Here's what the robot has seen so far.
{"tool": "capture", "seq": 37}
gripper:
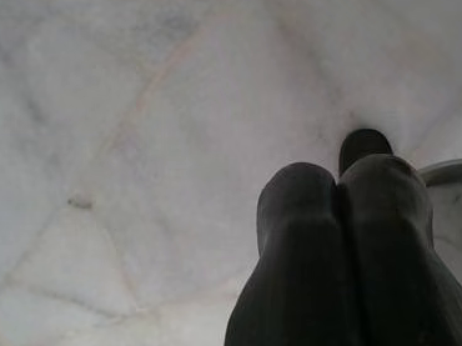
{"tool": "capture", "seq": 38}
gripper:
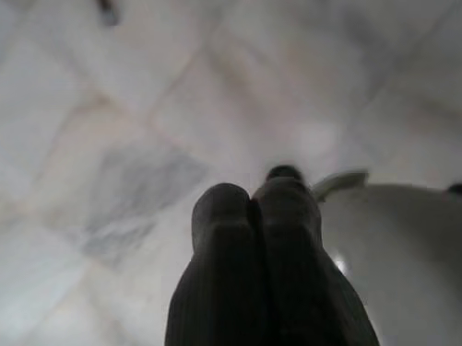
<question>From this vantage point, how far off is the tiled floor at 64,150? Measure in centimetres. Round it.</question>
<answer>63</answer>
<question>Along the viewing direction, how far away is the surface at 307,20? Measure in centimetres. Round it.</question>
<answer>60</answer>
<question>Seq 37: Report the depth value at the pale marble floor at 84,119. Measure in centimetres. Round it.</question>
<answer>65</answer>
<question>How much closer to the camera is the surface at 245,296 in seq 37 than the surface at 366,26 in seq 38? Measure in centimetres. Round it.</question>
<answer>53</answer>
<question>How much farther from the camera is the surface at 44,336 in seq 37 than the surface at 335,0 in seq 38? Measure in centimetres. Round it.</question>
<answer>9</answer>
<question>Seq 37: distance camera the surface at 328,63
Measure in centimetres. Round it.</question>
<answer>60</answer>
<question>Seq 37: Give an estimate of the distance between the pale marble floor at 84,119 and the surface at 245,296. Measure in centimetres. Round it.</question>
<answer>62</answer>
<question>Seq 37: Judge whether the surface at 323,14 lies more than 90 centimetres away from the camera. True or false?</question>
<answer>False</answer>
